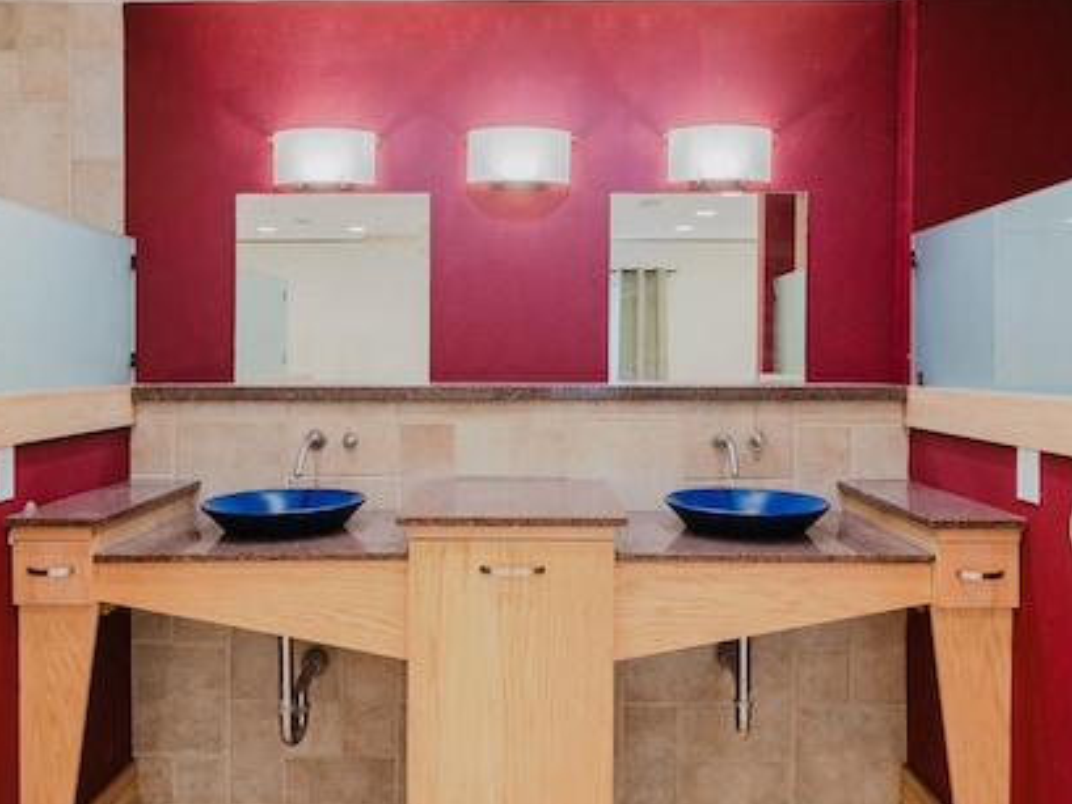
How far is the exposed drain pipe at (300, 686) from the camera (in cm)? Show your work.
Edges: (293, 639), (293, 747)
True span: about 28.0 cm
Span in the image = 747 - 639 = 108 px
Focal length: about 1000 px
Distance = focal length * true span / span in the image = 1000 * 28.0 / 108 = 259.3 cm
